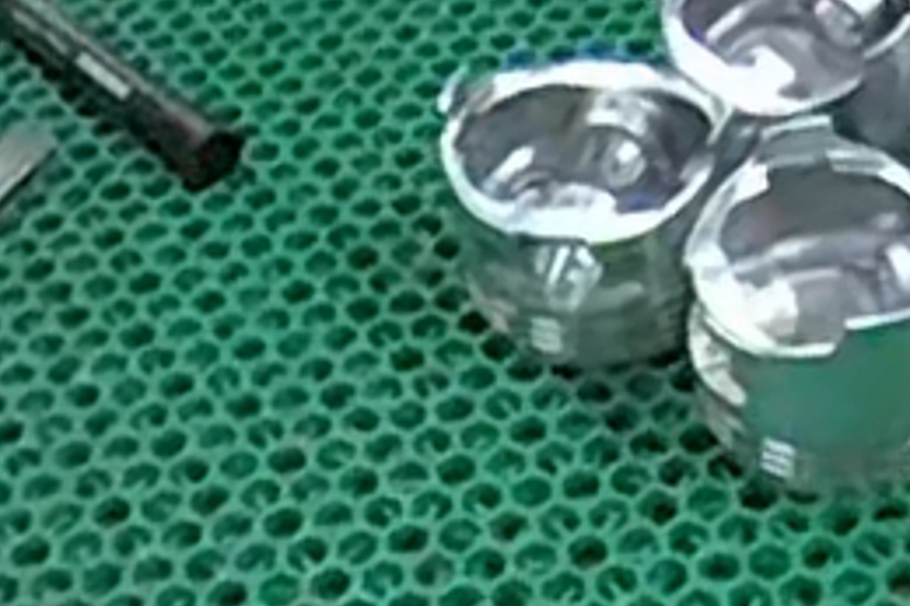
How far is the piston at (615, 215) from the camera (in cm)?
53.9
